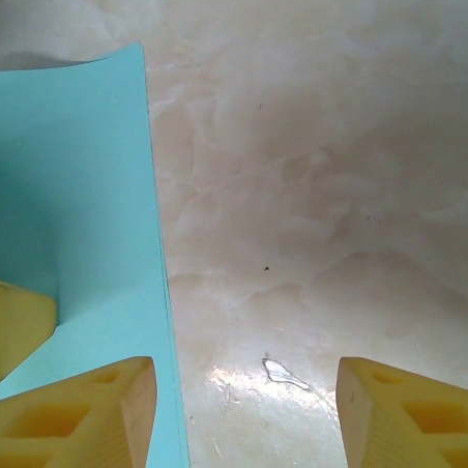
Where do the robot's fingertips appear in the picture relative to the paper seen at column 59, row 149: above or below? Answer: below
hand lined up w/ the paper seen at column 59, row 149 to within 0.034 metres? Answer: no
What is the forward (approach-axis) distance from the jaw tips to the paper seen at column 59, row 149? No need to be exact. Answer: 4 inches
